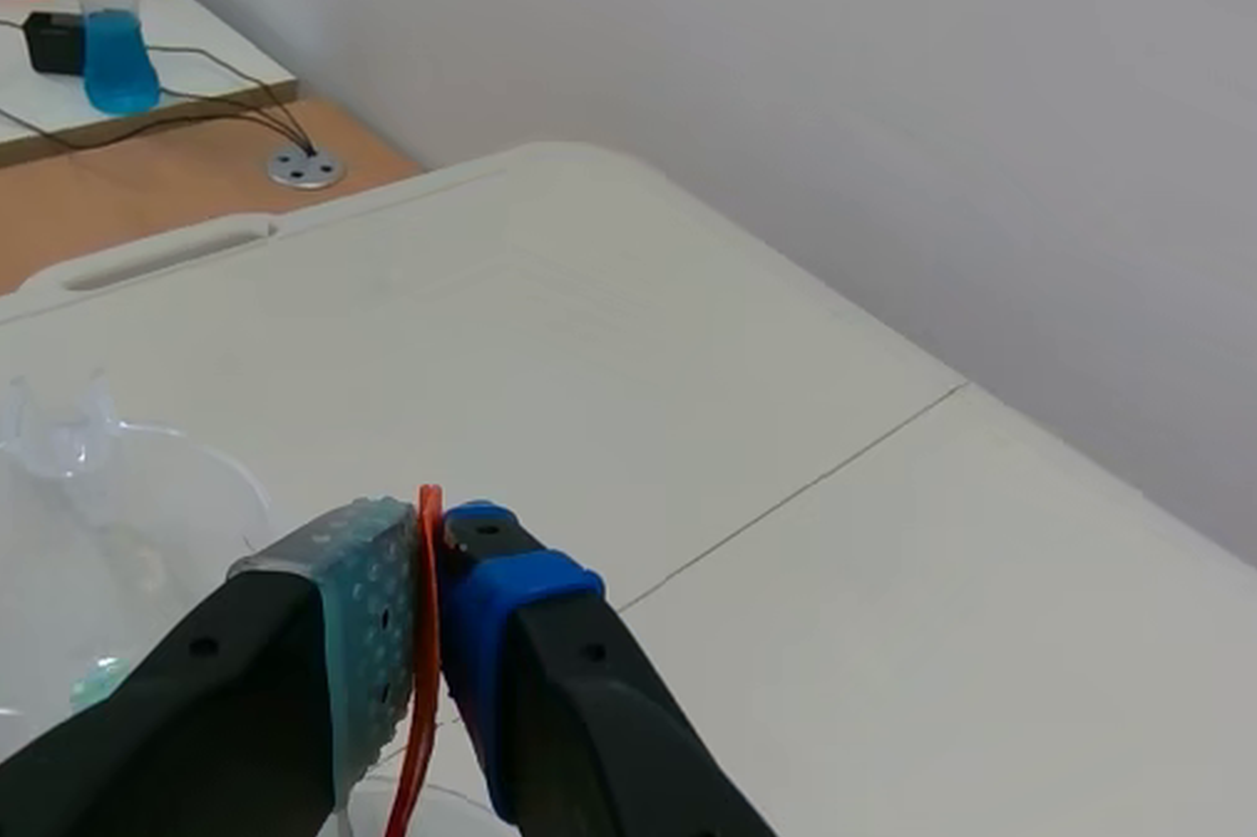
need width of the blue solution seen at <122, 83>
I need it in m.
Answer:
Just about 0.06 m.
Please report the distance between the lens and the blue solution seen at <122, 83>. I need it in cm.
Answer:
Roughly 91 cm from the viewpoint.
